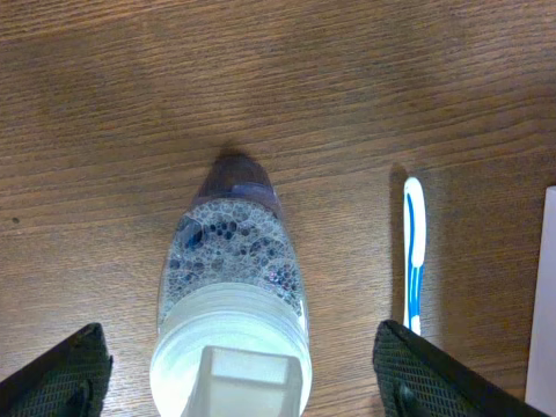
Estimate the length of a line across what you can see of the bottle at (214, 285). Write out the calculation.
Real size ≈ 4.4 cm
Endpoints: (160, 285), (302, 285)
Size in the image = 302 - 160 = 142 px
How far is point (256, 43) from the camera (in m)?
0.19
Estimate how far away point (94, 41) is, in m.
0.19
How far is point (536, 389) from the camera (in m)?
0.23
